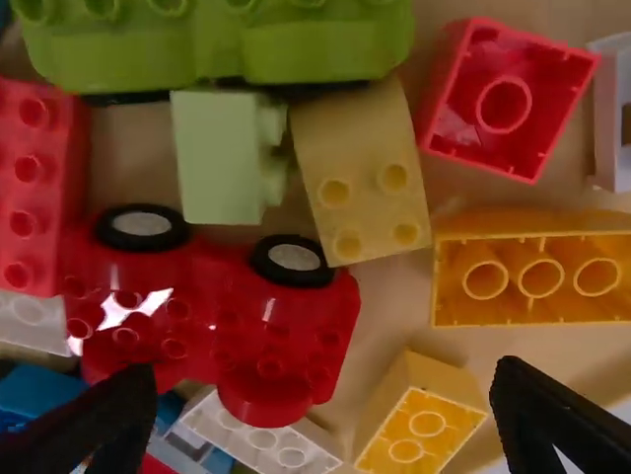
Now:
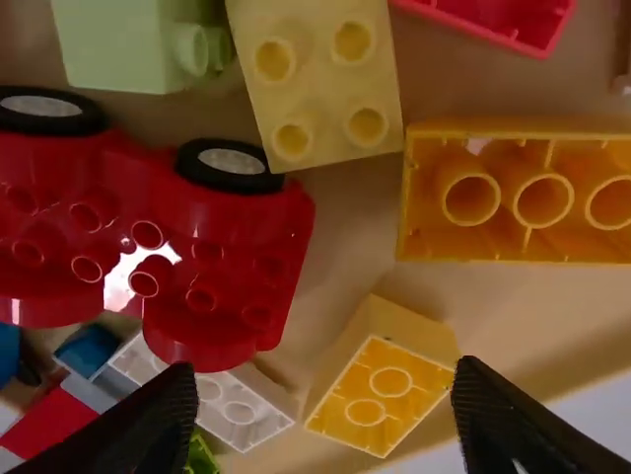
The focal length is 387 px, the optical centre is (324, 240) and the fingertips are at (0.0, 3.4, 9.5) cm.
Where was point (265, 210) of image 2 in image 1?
[325, 299]
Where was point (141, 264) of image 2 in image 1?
[221, 341]
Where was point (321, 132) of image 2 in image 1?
[370, 239]
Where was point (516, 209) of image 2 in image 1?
[520, 285]
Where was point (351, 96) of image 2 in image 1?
[393, 214]
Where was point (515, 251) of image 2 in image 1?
[522, 314]
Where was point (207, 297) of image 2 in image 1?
[275, 366]
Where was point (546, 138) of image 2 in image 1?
[539, 236]
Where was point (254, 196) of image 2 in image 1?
[316, 288]
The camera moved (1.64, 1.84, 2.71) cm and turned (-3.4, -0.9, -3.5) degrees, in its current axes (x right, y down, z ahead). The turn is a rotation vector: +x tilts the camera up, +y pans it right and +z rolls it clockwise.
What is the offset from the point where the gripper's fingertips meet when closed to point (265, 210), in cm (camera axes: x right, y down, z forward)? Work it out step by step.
In image 1: (325, 299)
Lens distortion: small
Corrected for the turn = (325, 299) rotated by (3.4, 0.9, 3.5) degrees = (328, 276)
Disparity in y = 276 - 210 = 66 px
Pixels from centre = 276 - 240 = 36 px
Depth = (focal length * move down - pixels from centre * move ahead) / disparity = (387 * 1.84 - 36 * 2.71) / 66 = (712.08 - 97.56) / 66 = 614.52 / 66 = 9.3 cm
Right of the camera = (x - centre x) * depth / focal length = (265 - 324) * 9.3 / 387 = -1.4 cm
Down from the camera = (y - centre y) * depth / focal length = (210 - 240) * 9.3 / 387 = -0.7 cm
From the fingertips = (right, down, depth) - fingertips = (-1.4, -0.7, 9.3) - (0.0, 3.4, 9.5) = (-1.4, -4.1, -0.2) cm
Would the fingertips close on that exact spot? no
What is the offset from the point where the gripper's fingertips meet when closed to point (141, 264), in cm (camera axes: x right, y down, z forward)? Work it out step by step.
In image 1: (221, 341)
Lens distortion: small
Corrected for the turn = (221, 341) rotated by (3.4, 0.9, 3.5) degrees = (224, 310)
Disparity in x = 224 - 141 = 83 px
Pixels from centre = 224 - 324 = -100 px
Depth = (focal length * move right - pixels from centre * move ahead) / disparity = (387 * 1.64 - (-100) * 2.71) / 83 = (634.68 - (-271)) / 83 = 905.68 / 83 = 10.9 cm
Right of the camera = (x - centre x) * depth / focal length = (141 - 324) * 10.9 / 387 = -5.2 cm
Down from the camera = (y - centre y) * depth / focal length = (264 - 240) * 10.9 / 387 = 0.7 cm
From the fingertips = (right, down, depth) - fingertips = (-5.2, 0.7, 10.9) - (0.0, 3.4, 9.5) = (-5.2, -2.7, 1.4) cm
Would the fingertips close on that exact spot? no
